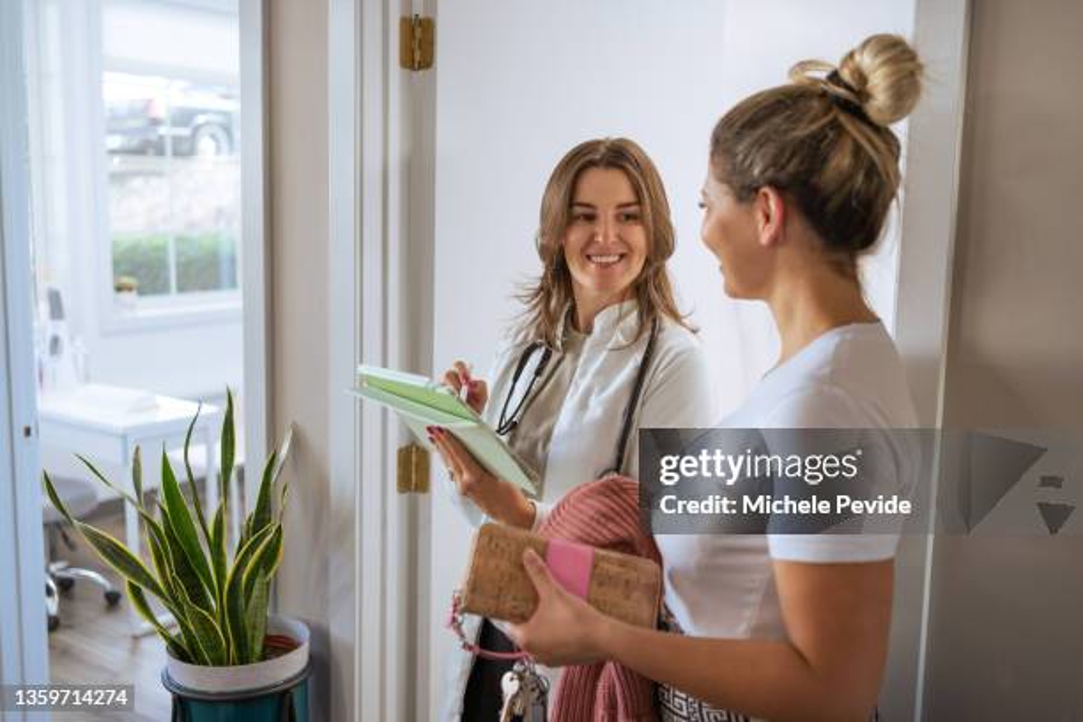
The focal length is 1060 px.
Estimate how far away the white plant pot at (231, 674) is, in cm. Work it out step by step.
Edges: (170, 681), (309, 631)
Real size ≈ 29.2 cm
Apparent size = sqrt((309 - 170)^2 + (681 - 631)^2) = 148 px
Depth = focal length * real size / apparent size = 1060 * 29.2 / 148 = 209.1 cm
